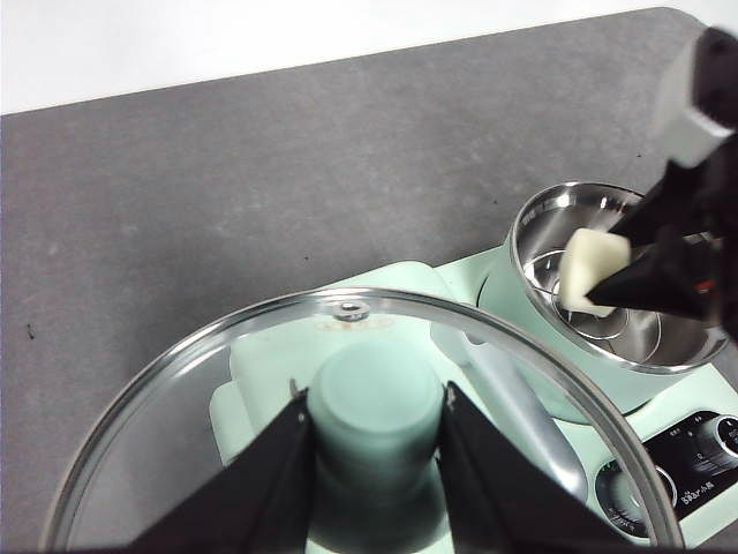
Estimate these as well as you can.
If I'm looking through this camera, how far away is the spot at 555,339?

33.2 centimeters

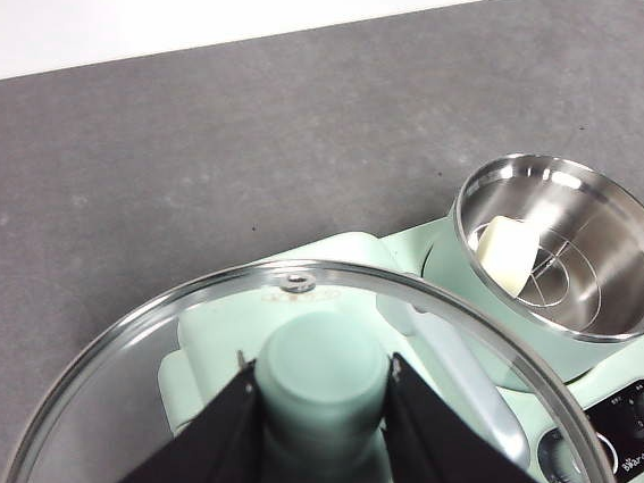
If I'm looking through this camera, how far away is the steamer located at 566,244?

42.3 centimeters

